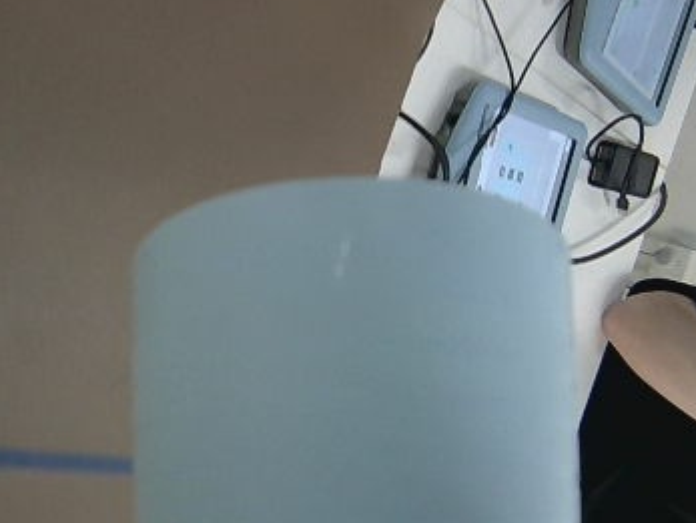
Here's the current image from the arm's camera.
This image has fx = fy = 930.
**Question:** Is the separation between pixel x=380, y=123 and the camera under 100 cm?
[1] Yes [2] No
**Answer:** 1

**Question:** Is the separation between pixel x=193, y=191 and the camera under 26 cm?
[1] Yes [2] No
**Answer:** 2

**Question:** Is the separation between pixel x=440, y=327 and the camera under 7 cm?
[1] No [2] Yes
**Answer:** 1

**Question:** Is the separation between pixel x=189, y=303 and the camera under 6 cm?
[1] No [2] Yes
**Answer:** 1

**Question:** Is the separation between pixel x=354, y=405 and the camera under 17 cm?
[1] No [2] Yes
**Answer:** 2

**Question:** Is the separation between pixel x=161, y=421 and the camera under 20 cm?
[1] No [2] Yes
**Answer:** 2

